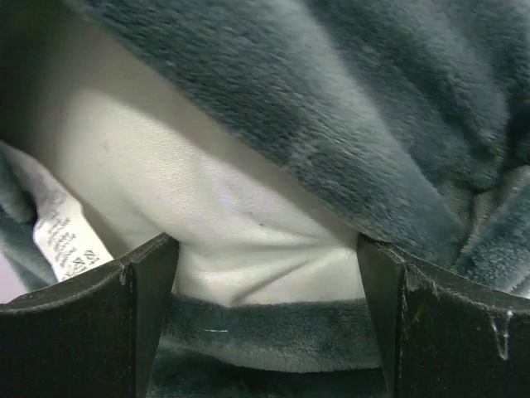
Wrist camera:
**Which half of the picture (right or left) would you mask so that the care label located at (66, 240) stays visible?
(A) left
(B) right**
(B)

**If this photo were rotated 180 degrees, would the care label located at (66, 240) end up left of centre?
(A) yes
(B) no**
(B)

